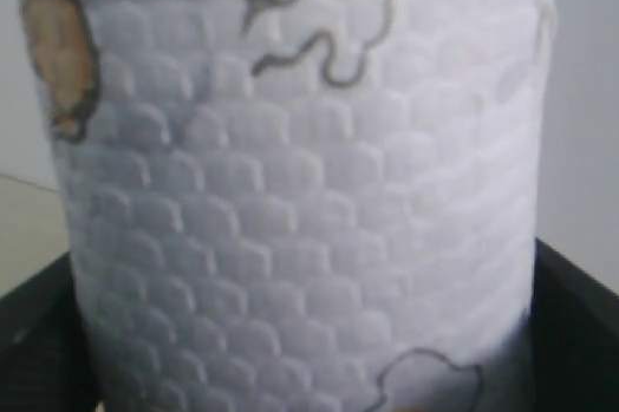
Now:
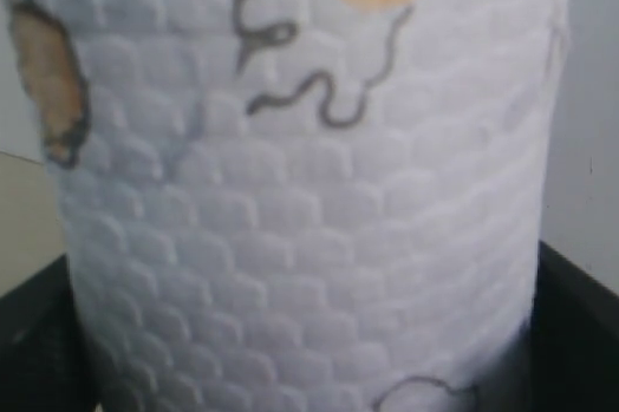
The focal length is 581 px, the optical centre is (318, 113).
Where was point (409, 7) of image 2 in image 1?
moved
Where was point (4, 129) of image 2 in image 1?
out of view
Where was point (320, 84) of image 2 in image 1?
moved
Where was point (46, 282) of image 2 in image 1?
on the gripper
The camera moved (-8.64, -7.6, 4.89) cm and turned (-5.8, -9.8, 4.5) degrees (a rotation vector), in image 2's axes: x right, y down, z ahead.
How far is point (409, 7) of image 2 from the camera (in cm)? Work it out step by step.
Same point in image 1: it moved, so can't triangulate
Estimated depth ~ 5.9 cm
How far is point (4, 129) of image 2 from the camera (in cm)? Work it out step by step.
Same point in image 1: out of view, so can't triangulate
Estimated depth ~ 68.3 cm
